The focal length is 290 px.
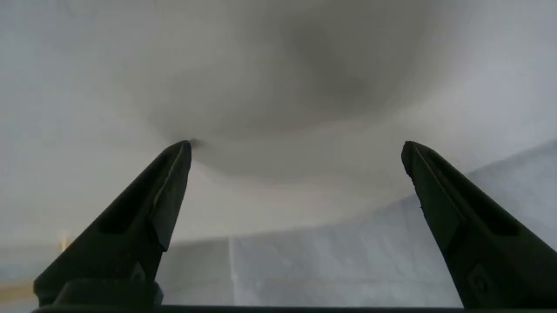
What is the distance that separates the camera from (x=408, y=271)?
1.946ft

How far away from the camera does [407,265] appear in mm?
596

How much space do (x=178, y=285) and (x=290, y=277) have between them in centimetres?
29.7

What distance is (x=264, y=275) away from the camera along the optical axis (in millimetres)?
828

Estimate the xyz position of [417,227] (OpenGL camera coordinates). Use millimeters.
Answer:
(295, -151, -597)

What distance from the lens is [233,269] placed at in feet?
2.920

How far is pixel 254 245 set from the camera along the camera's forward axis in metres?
0.862

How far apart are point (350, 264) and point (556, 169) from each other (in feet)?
1.401

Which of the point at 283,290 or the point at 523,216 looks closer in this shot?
the point at 523,216

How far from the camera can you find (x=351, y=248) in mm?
679

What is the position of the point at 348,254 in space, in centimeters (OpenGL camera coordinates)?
(17.1, -23.6, -68.0)

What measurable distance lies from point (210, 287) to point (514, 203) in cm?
75.2

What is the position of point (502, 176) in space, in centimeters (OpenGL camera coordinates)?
(41.7, -3.8, -52.3)

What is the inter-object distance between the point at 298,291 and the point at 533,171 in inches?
22.62

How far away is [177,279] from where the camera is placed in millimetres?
754

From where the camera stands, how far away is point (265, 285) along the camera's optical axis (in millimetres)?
822

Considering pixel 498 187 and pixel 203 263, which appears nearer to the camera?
pixel 498 187

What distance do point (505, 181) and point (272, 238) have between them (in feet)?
1.837

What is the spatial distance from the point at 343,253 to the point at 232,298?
369mm

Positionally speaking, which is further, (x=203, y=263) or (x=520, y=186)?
(x=203, y=263)

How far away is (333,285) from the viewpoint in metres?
0.692
